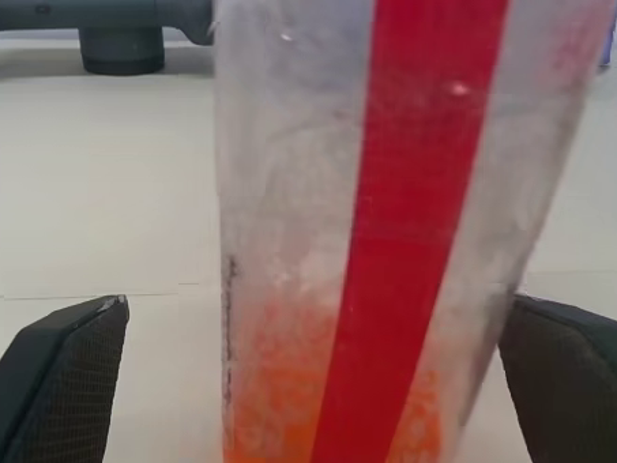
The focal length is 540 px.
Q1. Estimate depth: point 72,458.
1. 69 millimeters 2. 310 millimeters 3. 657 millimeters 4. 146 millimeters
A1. 1.

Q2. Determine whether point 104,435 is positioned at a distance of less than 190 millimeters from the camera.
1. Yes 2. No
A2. 1.

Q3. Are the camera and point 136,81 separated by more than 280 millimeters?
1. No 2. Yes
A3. 2.

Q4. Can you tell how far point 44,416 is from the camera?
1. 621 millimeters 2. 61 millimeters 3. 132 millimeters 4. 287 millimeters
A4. 2.

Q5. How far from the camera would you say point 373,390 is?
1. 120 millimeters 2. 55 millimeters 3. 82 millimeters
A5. 3.

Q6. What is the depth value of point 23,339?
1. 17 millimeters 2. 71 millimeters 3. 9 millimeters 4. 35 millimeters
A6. 2.

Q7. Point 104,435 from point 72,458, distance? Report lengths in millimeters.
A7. 16 millimeters

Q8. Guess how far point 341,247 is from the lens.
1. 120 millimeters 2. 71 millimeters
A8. 2.

